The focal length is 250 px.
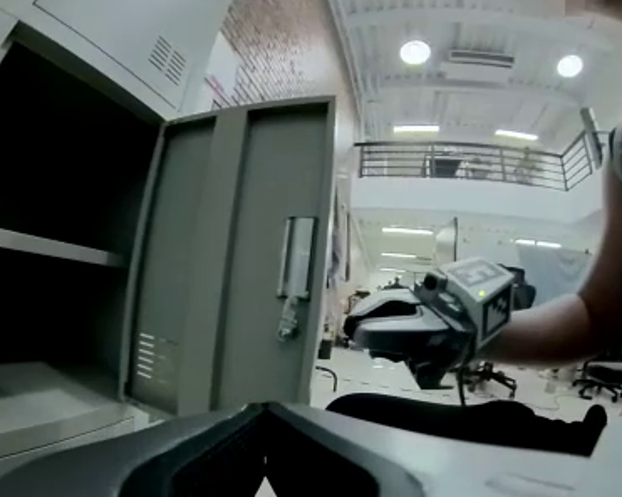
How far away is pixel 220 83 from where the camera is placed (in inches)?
45.99

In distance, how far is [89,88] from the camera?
23.0 cm

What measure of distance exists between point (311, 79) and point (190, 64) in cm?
251.8

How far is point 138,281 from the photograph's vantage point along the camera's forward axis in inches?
11.83

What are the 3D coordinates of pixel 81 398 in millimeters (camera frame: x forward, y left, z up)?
(212, 297, -188)

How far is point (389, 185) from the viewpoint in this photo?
4260 millimetres

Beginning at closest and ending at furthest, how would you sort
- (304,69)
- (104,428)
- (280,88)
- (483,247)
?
1. (104,428)
2. (280,88)
3. (304,69)
4. (483,247)

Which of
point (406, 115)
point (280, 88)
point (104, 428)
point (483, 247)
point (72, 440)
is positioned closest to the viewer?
point (72, 440)

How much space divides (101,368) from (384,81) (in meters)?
5.531

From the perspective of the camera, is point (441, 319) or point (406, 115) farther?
point (406, 115)

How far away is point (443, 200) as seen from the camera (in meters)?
3.771

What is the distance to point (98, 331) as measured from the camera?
1.042 ft

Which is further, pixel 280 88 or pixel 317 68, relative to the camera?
pixel 317 68

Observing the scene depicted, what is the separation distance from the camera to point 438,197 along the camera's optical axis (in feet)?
12.557

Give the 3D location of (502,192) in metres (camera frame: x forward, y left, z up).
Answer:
(3.432, -2.861, 0.906)

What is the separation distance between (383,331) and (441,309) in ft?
0.268

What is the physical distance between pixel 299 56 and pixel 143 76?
8.042ft

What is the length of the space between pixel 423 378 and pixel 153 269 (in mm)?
366

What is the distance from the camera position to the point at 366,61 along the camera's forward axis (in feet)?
13.568

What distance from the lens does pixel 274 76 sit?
1.729 meters

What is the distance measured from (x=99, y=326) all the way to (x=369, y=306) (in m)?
0.419

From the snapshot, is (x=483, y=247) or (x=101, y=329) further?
(x=483, y=247)

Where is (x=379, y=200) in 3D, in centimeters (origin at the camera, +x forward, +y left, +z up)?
(422.3, -114.1, 80.2)
